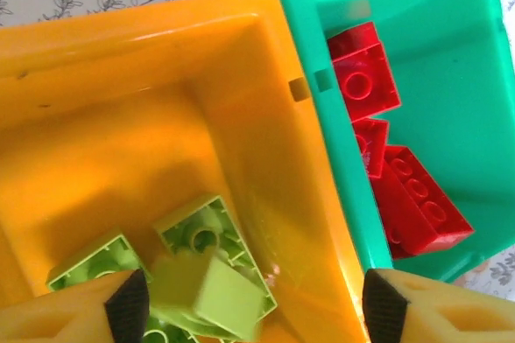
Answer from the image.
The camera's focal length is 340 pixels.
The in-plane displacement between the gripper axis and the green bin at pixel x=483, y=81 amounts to 12 cm right and 3 cm up.
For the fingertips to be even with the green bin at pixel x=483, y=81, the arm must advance 10 cm.
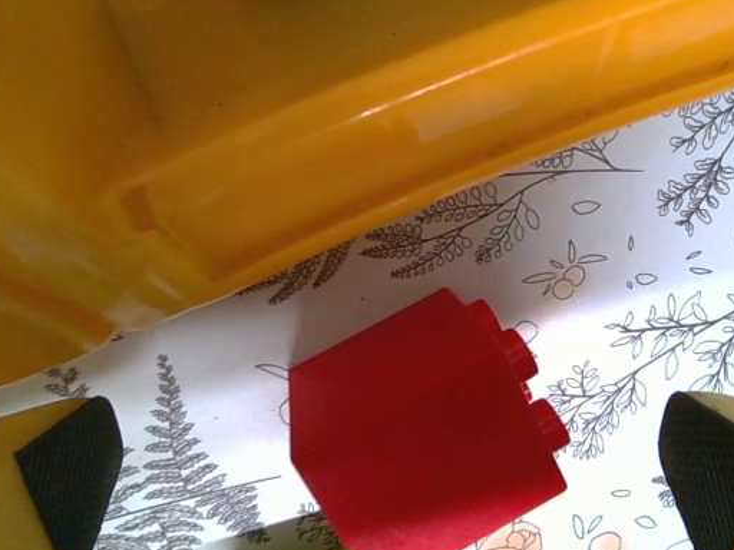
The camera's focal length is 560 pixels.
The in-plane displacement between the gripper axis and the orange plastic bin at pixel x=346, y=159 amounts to 1 cm left and 5 cm up.
